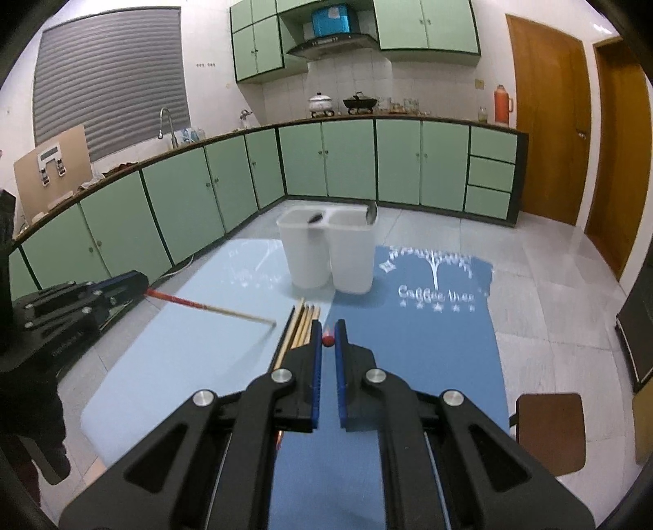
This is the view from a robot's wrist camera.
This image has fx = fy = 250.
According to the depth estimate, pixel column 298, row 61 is 1.86 m from the camera.
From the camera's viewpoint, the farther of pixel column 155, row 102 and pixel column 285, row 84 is pixel column 285, row 84.
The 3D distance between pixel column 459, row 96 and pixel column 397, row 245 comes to 1.58 m.
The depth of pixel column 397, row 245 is 1.52 m.
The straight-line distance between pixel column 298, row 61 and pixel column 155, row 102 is 1.42 m.
